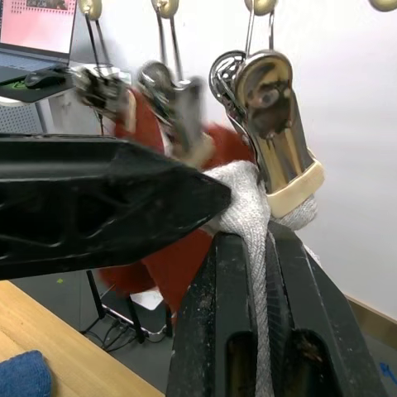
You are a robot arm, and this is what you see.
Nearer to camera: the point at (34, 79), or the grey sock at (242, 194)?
the grey sock at (242, 194)

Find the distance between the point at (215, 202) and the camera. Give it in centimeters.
8.7 cm

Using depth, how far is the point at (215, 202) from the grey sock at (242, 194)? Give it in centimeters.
0.8 cm

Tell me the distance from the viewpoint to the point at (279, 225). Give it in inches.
3.3 in

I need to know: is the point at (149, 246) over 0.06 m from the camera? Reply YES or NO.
YES

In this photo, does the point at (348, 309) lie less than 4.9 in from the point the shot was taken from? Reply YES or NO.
YES

